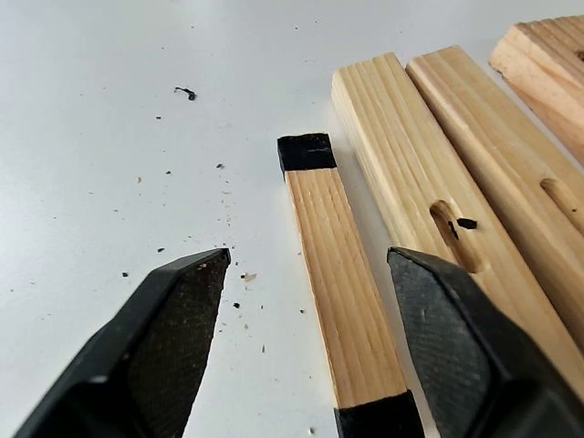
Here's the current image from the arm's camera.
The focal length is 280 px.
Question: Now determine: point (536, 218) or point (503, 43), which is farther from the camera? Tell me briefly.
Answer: From the camera's viewpoint, the farther of point (536, 218) and point (503, 43) is point (503, 43).

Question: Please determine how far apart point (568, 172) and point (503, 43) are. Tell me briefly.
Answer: A straight line from point (568, 172) to point (503, 43) would be 10.2 centimetres long.

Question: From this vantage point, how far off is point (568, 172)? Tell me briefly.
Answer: Point (568, 172) lies at roughly 12.2 centimetres from the camera.

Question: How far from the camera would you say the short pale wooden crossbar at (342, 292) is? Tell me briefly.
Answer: Along the camera's viewing axis, the short pale wooden crossbar at (342, 292) is 10.9 centimetres out.

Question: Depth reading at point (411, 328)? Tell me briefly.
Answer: Point (411, 328) lies at roughly 8.4 centimetres from the camera.

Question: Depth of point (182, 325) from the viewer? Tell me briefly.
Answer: The estimated depth of point (182, 325) from the camera is 6.9 centimetres.

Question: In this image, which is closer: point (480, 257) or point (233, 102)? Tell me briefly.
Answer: Between point (480, 257) and point (233, 102), the lens is nearest to point (480, 257).

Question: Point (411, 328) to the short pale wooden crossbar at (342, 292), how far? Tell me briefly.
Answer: distance from point (411, 328) to the short pale wooden crossbar at (342, 292) is roughly 3.1 centimetres

